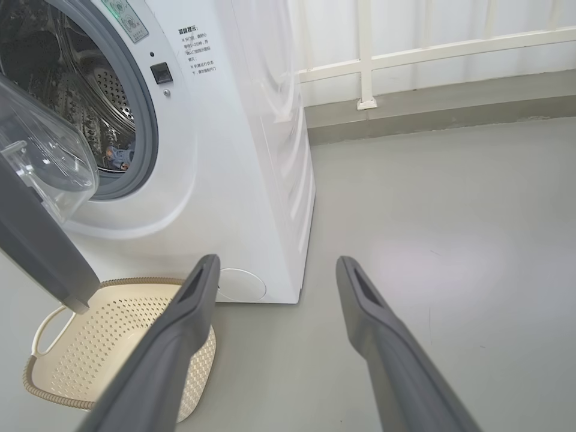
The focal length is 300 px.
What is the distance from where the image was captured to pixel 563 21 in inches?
35.23

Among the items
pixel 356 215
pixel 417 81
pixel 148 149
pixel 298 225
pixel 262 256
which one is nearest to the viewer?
pixel 148 149

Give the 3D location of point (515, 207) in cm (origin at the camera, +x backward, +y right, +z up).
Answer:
(-65.8, 49.2, 1.7)

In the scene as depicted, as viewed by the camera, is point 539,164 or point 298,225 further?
point 539,164

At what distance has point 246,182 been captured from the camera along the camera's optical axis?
392 millimetres

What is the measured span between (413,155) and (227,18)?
763 mm

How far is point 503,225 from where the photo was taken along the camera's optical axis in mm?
626

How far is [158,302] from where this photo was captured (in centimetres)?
54.5

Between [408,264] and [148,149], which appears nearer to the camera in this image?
[148,149]

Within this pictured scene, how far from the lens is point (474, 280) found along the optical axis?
0.536 m

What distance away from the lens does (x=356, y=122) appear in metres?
1.022

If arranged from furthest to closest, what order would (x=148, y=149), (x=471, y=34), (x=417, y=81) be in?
(x=417, y=81) > (x=471, y=34) > (x=148, y=149)

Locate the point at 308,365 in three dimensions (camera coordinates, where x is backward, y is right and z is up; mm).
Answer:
(-470, 32, -238)

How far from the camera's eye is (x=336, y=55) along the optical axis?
1.014 m

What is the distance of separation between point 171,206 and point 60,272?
238 mm

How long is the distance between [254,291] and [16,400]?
515 mm

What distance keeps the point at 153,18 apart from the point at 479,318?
0.606 metres

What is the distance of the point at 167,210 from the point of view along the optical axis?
0.464m

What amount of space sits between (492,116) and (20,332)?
1.467 meters

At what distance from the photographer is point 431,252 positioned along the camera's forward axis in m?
0.607

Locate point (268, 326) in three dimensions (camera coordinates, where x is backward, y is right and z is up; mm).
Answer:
(-541, -36, -205)

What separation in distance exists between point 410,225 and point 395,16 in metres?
0.713

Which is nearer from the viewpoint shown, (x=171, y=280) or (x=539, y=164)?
(x=171, y=280)
